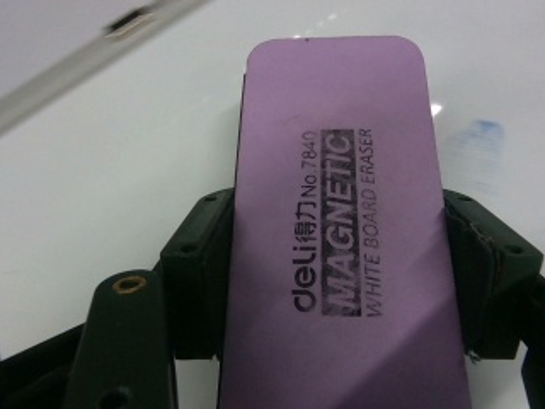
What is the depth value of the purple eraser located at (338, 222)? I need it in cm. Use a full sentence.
The distance from the camera to the purple eraser located at (338, 222) is 8 cm.
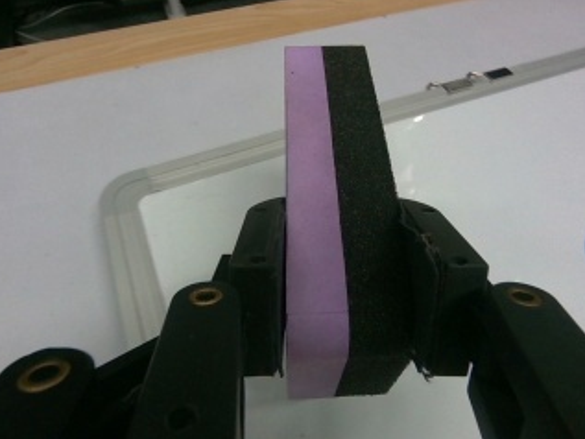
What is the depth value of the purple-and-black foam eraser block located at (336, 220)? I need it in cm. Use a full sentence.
The distance from the camera to the purple-and-black foam eraser block located at (336, 220) is 9 cm.
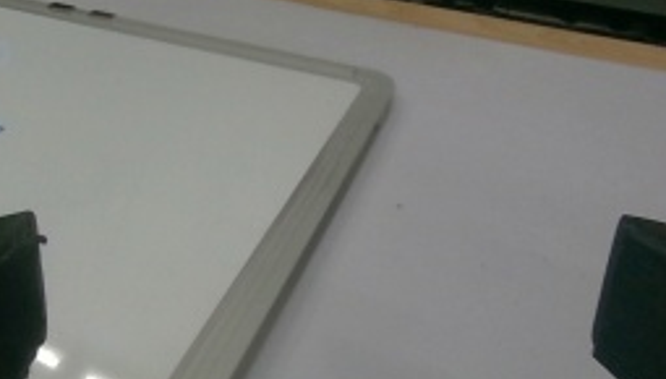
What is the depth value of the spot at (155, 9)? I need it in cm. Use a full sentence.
The distance from the camera to the spot at (155, 9) is 40 cm.
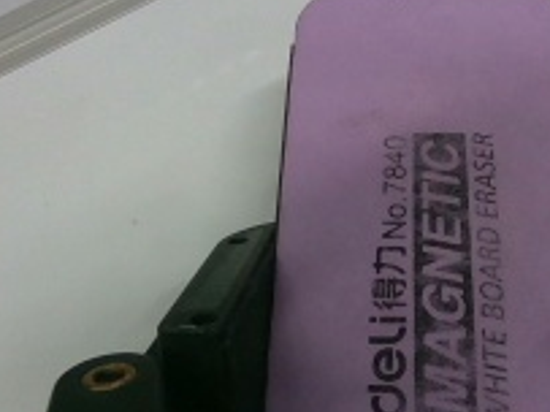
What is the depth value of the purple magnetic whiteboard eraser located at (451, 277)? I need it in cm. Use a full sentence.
The distance from the camera to the purple magnetic whiteboard eraser located at (451, 277) is 8 cm.
